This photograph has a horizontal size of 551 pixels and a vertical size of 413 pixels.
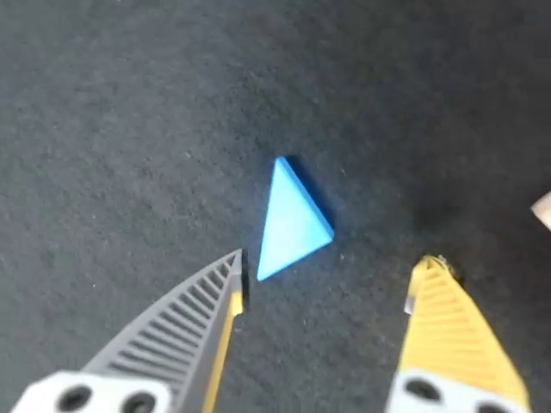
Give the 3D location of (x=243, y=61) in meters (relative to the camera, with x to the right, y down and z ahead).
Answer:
(-0.008, -0.050, 0.139)

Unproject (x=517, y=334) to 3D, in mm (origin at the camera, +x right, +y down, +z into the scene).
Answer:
(84, 44, 131)

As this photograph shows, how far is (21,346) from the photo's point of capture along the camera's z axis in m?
0.213

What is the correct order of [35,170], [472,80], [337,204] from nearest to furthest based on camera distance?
[472,80]
[337,204]
[35,170]

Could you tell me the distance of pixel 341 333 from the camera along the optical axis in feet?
0.496

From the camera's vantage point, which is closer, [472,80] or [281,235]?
[472,80]

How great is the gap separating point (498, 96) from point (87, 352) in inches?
8.22

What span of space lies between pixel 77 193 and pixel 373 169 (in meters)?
0.127

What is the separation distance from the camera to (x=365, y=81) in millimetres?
129

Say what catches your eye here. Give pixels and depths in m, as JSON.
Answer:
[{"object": "small blue triangle", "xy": [292, 219], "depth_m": 0.139}]

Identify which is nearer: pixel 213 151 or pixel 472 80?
pixel 472 80

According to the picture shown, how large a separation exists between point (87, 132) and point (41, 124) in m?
0.023

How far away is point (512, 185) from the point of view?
12.0 cm

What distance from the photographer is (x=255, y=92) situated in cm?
14.1

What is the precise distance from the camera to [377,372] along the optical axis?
15.0cm

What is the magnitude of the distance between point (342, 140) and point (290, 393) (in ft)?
0.350

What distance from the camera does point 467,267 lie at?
0.130m

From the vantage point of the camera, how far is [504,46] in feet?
0.372
